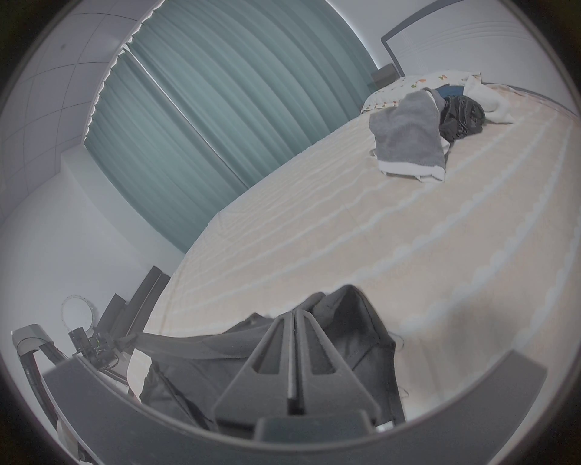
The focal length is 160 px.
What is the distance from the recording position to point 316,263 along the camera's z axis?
245 millimetres

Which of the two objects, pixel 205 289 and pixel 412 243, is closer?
pixel 412 243

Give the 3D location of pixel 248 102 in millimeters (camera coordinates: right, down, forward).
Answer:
(-362, -1140, 1104)

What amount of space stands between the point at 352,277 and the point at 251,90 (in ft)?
5.227

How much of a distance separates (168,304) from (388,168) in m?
0.918

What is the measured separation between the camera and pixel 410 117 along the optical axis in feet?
0.653

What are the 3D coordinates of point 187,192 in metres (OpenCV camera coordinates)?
(-1.221, -0.474, 1.636)

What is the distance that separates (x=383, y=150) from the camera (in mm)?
273

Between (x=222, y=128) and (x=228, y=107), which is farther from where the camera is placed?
(x=222, y=128)

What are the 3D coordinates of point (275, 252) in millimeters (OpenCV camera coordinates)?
(-31, 42, 339)

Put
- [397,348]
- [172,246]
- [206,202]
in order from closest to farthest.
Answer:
[397,348], [206,202], [172,246]

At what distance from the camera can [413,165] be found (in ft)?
0.706

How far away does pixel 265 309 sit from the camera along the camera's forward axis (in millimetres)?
238

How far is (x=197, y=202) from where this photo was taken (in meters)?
1.716

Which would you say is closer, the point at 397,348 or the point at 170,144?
the point at 397,348

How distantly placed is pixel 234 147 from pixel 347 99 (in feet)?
3.760

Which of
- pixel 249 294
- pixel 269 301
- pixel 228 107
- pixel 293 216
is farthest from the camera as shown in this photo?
pixel 228 107

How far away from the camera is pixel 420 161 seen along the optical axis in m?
0.206

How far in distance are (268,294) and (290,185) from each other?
18.50 inches

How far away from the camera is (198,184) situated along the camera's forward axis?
158.3 centimetres

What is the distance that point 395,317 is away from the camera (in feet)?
0.409

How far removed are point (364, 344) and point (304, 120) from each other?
1.551 meters

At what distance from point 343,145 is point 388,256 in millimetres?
593
